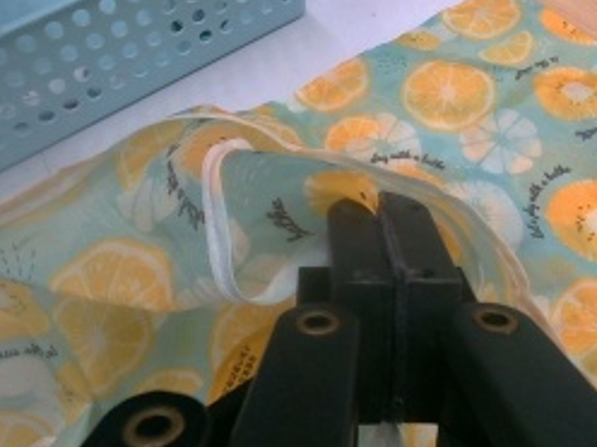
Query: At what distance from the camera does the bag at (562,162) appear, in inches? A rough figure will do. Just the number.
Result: 10
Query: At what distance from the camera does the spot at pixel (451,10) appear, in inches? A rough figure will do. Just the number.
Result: 13
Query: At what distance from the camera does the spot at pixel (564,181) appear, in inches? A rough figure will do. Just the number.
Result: 10
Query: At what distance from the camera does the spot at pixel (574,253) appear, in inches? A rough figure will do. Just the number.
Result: 9
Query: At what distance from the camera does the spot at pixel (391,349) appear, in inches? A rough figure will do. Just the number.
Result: 3
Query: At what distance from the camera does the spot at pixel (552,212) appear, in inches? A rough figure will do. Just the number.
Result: 10
